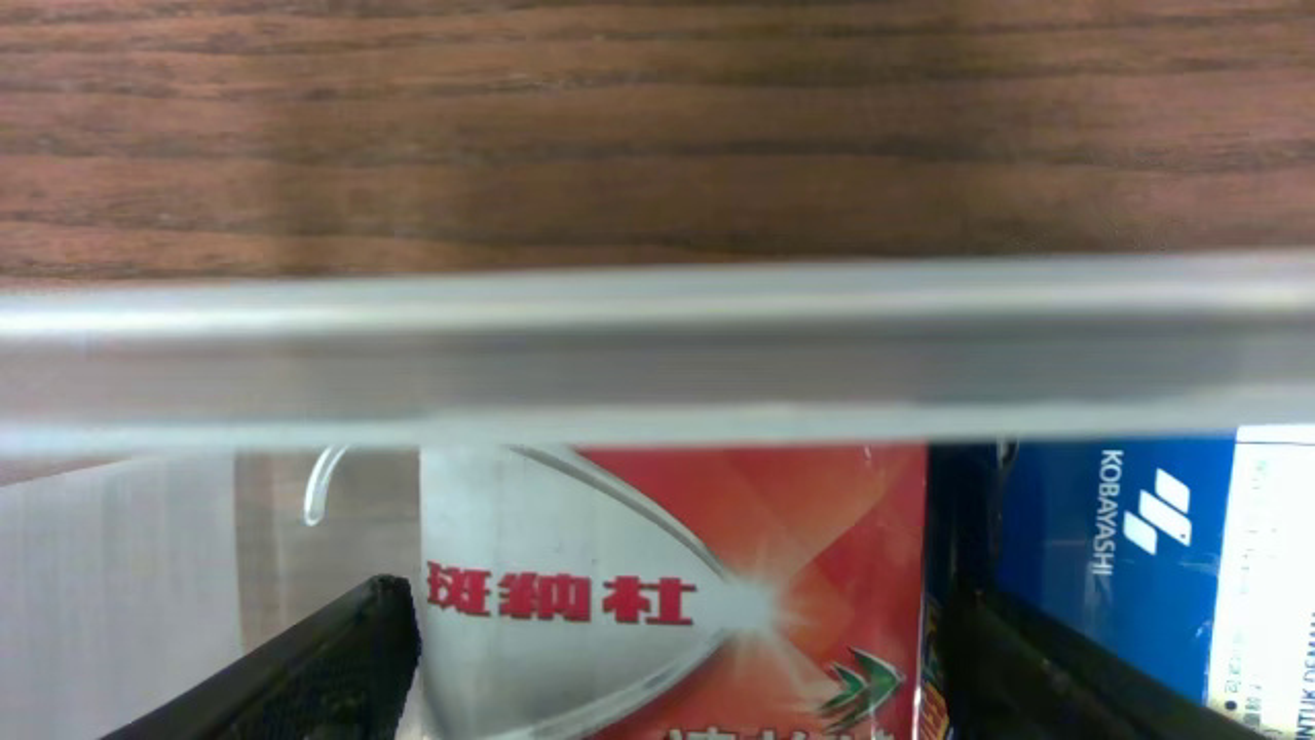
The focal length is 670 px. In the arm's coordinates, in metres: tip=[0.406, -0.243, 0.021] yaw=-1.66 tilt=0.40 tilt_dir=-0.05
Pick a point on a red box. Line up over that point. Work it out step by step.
Red box: pixel (679, 523)
Going straight down, the gripper lands at: (656, 607)
Gap right in the image ~ 0.003 m
Gap up in the image ~ 0.017 m
Image right, in the arm's axes = (cos(yaw), sin(yaw)) = (cos(-1.66), sin(-1.66)) = (-0.089, -0.996)
Image up, in the arm's axes = (-sin(yaw), cos(yaw)) = (0.996, -0.089)
Move = gap right * image right + gap up * image up = 0.003 * (-0.089, -0.996) + 0.017 * (0.996, -0.089) = (0.017, -0.005) m
Goal = tip + move = (0.406, -0.243) + (0.017, -0.005) = (0.423, -0.248) m
Length of the move = sqrt(0.017**2 + (-0.005)**2) = 0.018 m
Lined up to begin with (within 0.02 m)? 0.018 < 0.02, so yes
